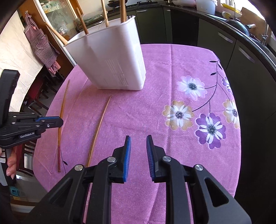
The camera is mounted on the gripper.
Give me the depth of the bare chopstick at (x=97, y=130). 21.7cm
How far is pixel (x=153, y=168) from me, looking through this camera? 7.2cm
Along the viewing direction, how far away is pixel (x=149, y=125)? 20.0cm
